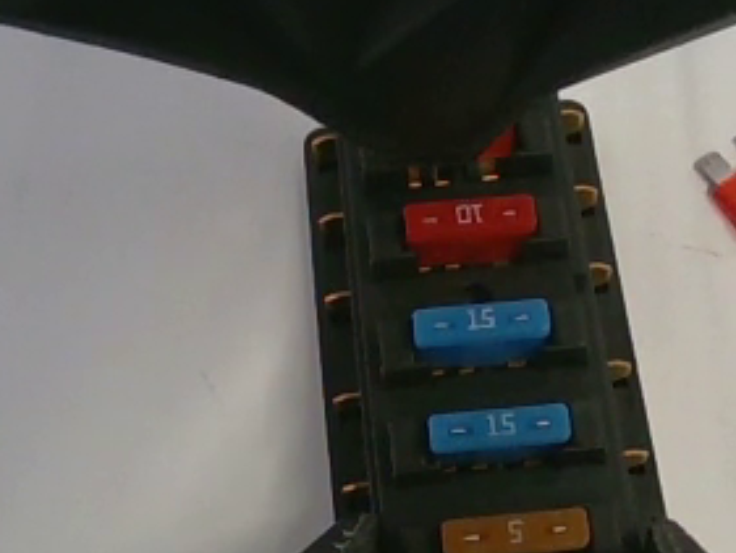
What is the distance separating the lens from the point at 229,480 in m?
0.173

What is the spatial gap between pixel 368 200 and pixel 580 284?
3.5cm

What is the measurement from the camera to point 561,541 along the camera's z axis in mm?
131

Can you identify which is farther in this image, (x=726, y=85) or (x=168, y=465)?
(x=726, y=85)

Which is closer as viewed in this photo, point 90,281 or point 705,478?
point 705,478

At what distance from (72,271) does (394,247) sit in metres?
0.067

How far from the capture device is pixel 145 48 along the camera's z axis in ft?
0.341

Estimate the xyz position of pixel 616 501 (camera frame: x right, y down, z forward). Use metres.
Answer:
(0.034, 0.031, 0.137)

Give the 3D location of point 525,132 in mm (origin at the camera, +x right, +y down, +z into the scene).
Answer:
(25, -22, 162)

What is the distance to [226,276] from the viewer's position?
0.624 ft

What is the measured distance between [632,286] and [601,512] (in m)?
0.057

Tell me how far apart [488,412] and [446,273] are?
1.00 inches

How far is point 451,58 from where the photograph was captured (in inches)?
4.57

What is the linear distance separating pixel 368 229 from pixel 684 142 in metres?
0.071

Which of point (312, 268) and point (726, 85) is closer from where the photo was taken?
point (312, 268)

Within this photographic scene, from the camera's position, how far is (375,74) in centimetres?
11.7

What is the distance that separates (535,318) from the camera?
145mm

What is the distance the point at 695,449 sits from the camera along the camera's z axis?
0.167 meters

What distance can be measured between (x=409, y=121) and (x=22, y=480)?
9.6 cm

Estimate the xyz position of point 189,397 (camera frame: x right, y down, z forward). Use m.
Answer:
(-0.030, 0.021, 0.181)

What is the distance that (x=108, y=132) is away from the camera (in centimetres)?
20.5
